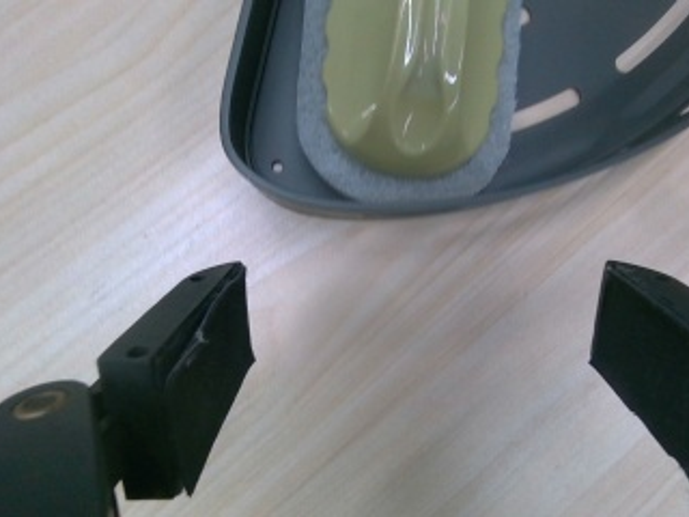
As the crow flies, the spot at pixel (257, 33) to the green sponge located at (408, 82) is 6.5 cm.
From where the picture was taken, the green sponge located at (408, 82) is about 14.3 cm away.
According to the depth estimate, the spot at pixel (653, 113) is 19.0 cm from the camera.
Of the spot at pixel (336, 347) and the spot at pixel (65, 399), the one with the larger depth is the spot at pixel (336, 347).
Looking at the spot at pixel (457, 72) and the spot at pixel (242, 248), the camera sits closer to the spot at pixel (457, 72).
